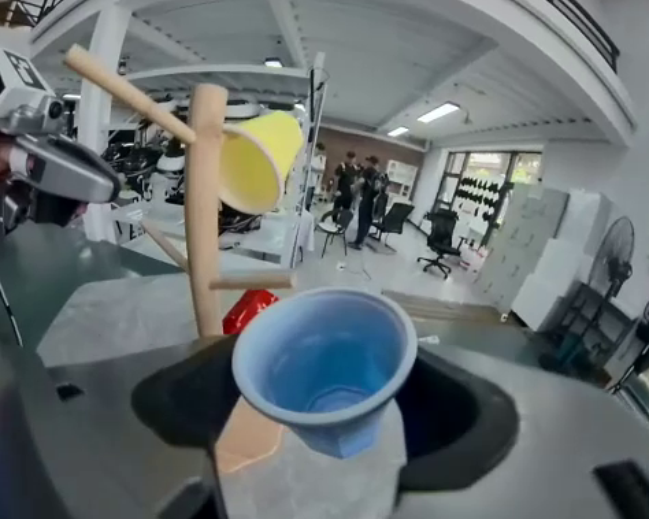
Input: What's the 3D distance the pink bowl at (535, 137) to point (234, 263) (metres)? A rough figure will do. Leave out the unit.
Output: can't see any pink bowl
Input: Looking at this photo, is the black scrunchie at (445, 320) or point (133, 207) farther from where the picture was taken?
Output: can't see any black scrunchie
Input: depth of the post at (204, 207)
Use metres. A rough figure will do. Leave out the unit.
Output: 0.1
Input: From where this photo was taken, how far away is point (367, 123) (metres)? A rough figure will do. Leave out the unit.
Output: 4.5
